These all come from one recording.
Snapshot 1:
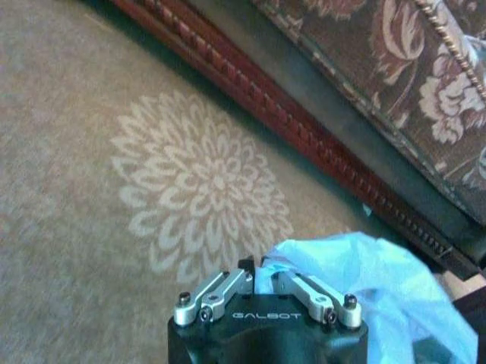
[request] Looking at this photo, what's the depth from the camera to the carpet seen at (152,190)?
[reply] 44.6 cm
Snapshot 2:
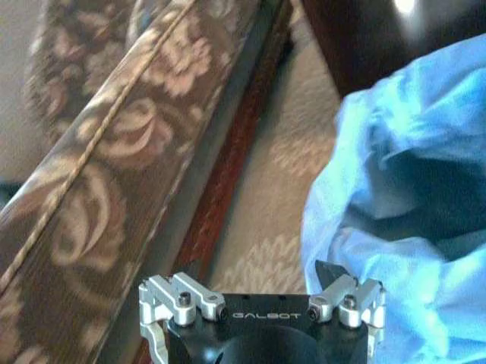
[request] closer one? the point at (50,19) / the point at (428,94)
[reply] the point at (428,94)
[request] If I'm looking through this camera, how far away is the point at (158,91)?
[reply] 55.3 cm
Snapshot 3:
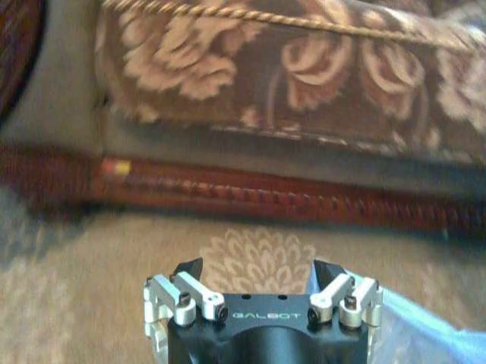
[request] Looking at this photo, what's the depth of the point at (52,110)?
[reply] 49.9 cm
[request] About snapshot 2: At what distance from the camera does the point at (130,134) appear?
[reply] 49.8 cm
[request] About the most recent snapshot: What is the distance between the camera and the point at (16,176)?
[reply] 52.0 cm
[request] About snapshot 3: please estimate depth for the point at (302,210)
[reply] 64.1 cm
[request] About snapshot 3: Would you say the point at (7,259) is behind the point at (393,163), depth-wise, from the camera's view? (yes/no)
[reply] no
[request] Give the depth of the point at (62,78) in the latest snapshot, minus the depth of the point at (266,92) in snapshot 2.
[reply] -50.7 cm
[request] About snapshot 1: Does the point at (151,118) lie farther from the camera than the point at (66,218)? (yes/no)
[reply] yes
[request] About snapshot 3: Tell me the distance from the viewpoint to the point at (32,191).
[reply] 53.2 cm
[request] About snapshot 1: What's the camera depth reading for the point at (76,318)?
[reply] 29.6 cm
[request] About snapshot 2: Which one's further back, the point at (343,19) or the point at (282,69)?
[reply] the point at (282,69)
